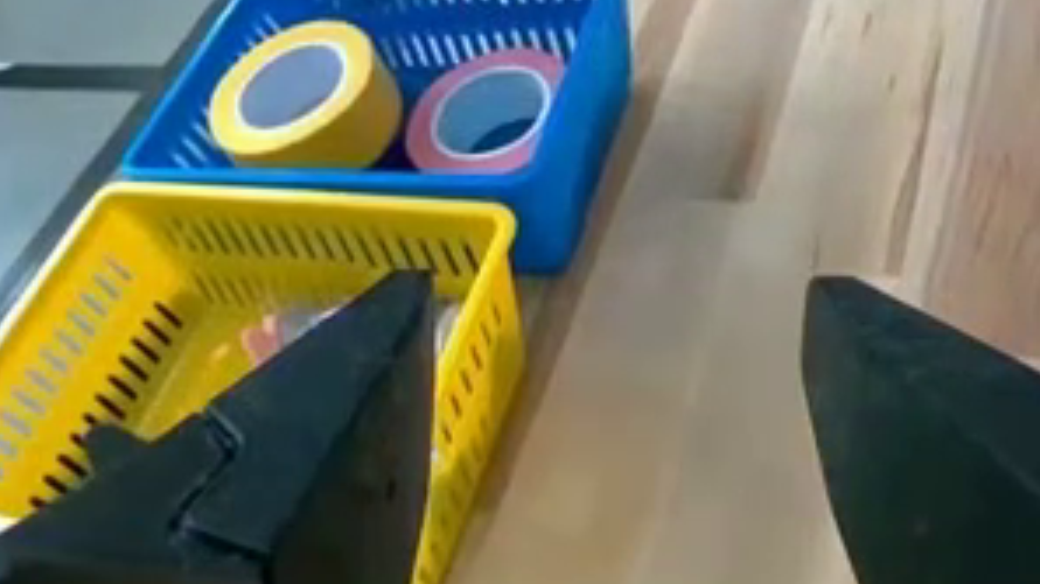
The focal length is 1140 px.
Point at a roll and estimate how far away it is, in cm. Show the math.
Position in the image: (309, 89)
Edge pixels: (215, 94), (397, 94)
Size in pixels = 397 − 215 = 182 px
Real size ≈ 6.4 cm
Distance = focal length × real size ÷ size in pixels = 1140 × 6.4 ÷ 182 = 40.1 cm
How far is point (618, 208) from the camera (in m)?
0.364
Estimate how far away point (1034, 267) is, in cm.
29.9
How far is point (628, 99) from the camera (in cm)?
39.7
